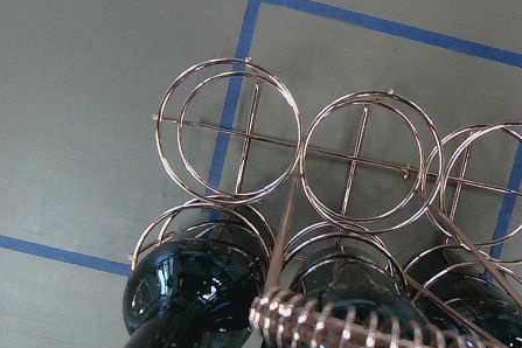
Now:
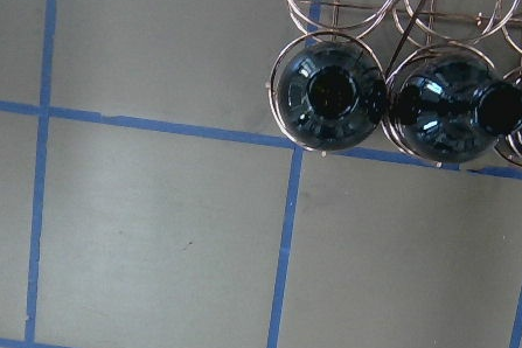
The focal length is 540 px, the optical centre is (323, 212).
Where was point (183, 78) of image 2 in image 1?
[64, 198]
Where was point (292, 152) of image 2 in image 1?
hidden
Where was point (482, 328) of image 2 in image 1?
out of view
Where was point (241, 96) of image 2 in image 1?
[129, 224]
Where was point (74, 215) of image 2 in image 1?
out of view
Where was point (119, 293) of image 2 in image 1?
out of view
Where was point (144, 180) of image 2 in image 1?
[8, 307]
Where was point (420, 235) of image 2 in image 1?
out of view
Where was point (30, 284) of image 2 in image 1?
out of view
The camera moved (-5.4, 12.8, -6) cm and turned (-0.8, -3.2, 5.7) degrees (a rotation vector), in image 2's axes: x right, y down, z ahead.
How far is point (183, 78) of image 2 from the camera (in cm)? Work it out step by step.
Match in image 1: (64, 198)
Lens distortion: small
Without the rotation = (64, 198) rotated by (0.8, 3.2, -5.7) degrees = (100, 215)
Shift in y = 215 - 78 = 137 px
Pixels from centre = 215 - 212 = 3 px
Depth = (focal length * move down - pixels from centre * move ahead) / shift = (540 * 12.8 - 3 * (-6)) / 137 = (6912 - (-18)) / 137 = 6930 / 137 = 50.6 cm
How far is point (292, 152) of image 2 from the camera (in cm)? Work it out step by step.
Match in image 1: hidden, so can't triangulate
Estimated depth: about 51.4 cm
